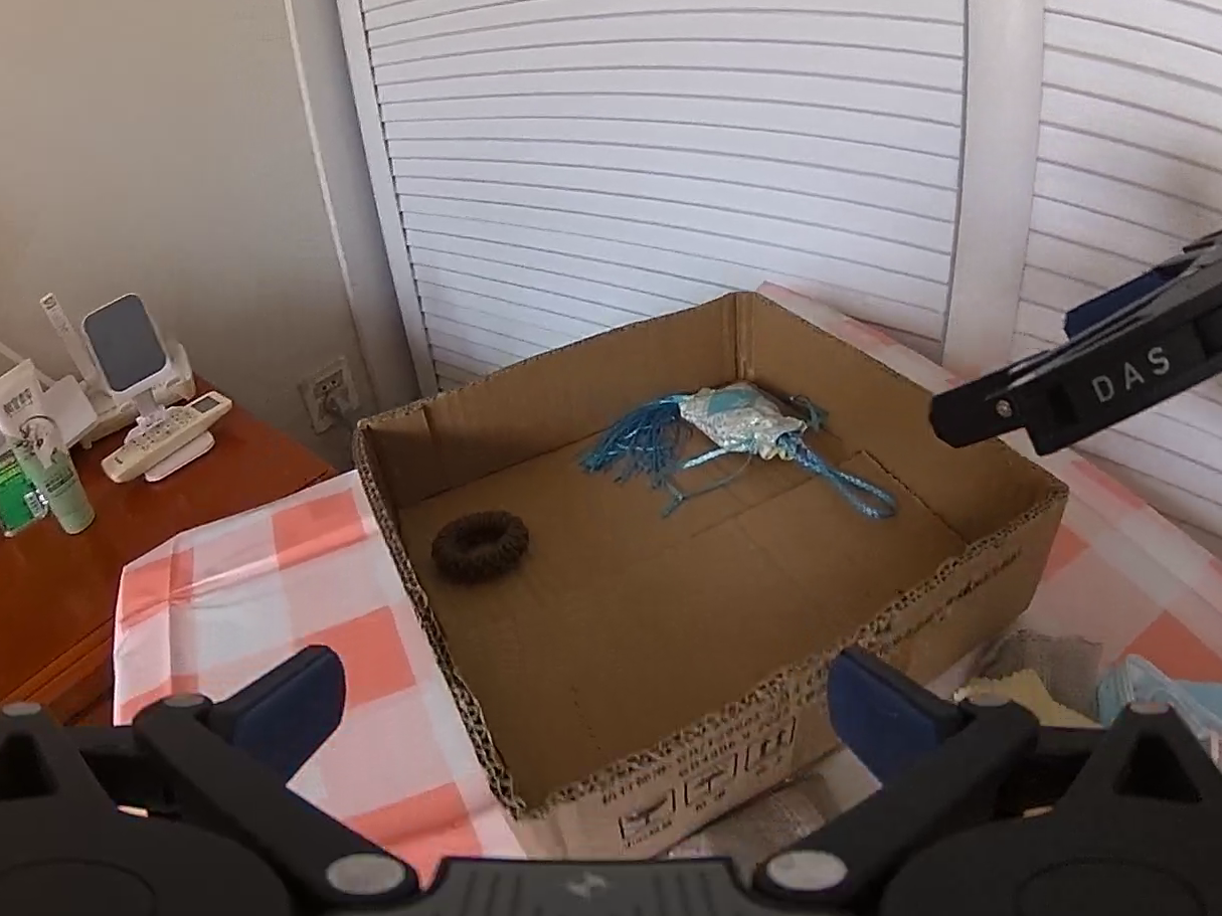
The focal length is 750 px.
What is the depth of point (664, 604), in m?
0.333
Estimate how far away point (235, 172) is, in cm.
80.5
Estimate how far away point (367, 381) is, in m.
1.073
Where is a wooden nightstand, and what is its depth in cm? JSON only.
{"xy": [27, 628], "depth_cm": 45.6}
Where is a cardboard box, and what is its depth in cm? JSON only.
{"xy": [636, 683], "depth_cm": 30.1}
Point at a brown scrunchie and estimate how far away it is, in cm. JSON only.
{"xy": [480, 547], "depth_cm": 36.0}
